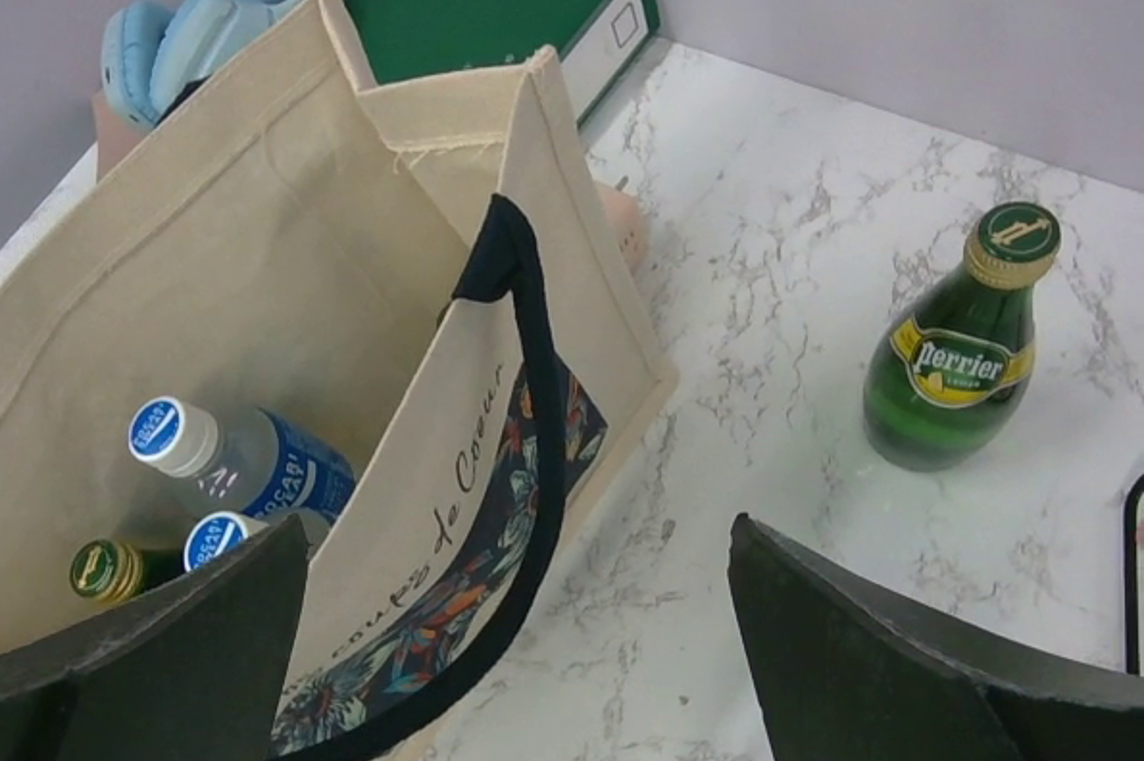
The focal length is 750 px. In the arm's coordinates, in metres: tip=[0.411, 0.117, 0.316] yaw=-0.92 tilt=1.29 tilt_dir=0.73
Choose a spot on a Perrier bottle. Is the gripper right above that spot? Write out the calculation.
Perrier bottle: at (948, 371)
Going straight down, the gripper lands at: (666, 686)
Gap right in the picture ≈ 0.140 m
Gap up in the picture ≈ 0.110 m
Picture right, in the arm's axes = (cos(yaw), sin(yaw)) = (cos(-0.92), sin(-0.92)) = (0.606, -0.796)
Picture up, in the arm's axes = (-sin(yaw), cos(yaw)) = (0.796, 0.606)
Move = gap right × picture right + gap up × picture up = 0.140 × (0.606, -0.796) + 0.110 × (0.796, 0.606) = (0.172, -0.045) m
Target = tip + move = (0.411, 0.117) + (0.172, -0.045) = (0.583, 0.072) m
Length of the move = √(0.172² + (-0.045)²) = 0.178 m
Lined up (within 0.02 m)? 0.178 ≥ 0.02, so no
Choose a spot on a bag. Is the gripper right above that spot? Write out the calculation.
Bag: at (273, 250)
Going straight down, the gripper lands at: (666, 686)
Gap right in the picture ≈ -0.149 m
Gap up in the picture ≈ 0.182 m
Picture right, in the arm's axes = (cos(yaw), sin(yaw)) = (cos(-0.92), sin(-0.92)) = (0.606, -0.796)
Picture up, in the arm's axes = (-sin(yaw), cos(yaw)) = (0.796, 0.606)
Move = gap right × picture right + gap up × picture up = -0.149 × (0.606, -0.796) + 0.182 × (0.796, 0.606) = (0.055, 0.229) m
Target = tip + move = (0.411, 0.117) + (0.055, 0.229) = (0.466, 0.346) m
Length of the move = √(0.055² + 0.229²) = 0.236 m
Lined up (within 0.02 m)? 0.236 ≥ 0.02, so no
